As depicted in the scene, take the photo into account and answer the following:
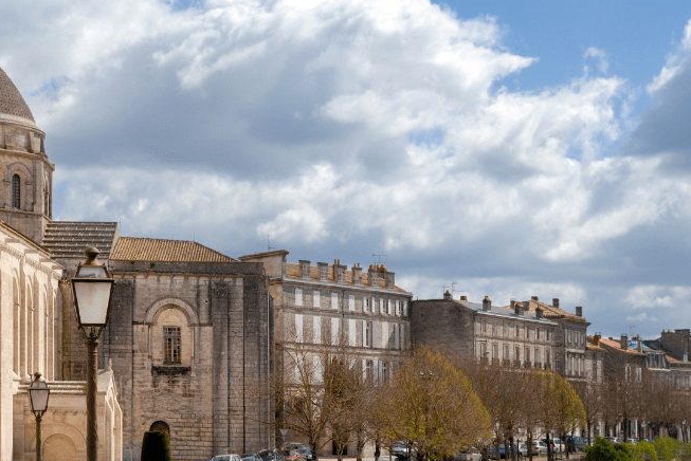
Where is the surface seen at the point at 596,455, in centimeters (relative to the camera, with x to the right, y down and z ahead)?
(1302, 1170, 7899)

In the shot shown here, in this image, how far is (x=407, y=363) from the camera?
2776 inches

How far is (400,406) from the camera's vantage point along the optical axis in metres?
63.6

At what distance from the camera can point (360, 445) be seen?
68578 millimetres

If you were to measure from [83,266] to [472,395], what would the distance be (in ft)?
174

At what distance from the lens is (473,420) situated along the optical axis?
6597cm

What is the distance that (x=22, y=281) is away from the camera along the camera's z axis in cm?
7509

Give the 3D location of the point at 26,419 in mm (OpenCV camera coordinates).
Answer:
(-15085, 8958, 70438)

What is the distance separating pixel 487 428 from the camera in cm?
6959

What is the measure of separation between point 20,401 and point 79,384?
2950mm

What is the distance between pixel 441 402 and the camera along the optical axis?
63307 millimetres

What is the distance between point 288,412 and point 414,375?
14.1 meters

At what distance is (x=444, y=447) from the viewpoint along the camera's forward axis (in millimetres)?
62414

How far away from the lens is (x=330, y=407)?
66.5 meters

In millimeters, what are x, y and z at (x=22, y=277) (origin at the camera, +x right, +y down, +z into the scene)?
(-16345, 2390, 75275)
